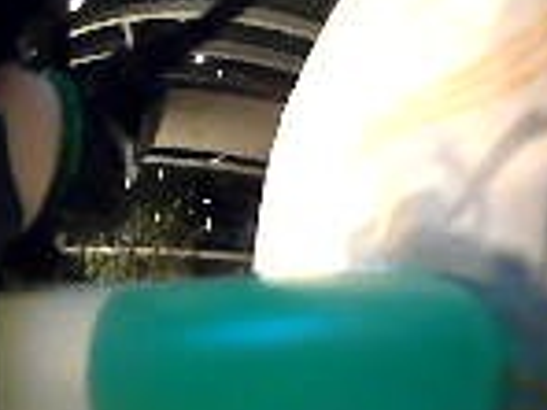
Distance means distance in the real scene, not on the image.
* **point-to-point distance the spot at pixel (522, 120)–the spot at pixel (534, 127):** 0.3 centimetres.
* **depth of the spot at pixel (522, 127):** 3.5 centimetres.
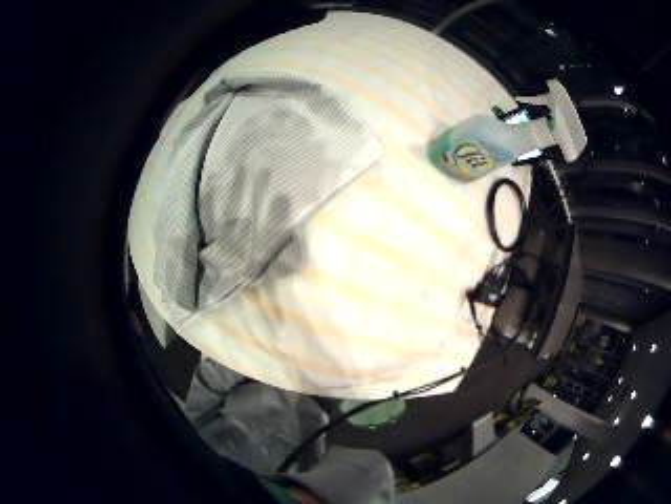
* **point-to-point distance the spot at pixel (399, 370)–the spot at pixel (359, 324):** 12.3 centimetres.
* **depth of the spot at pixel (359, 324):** 19.9 centimetres.
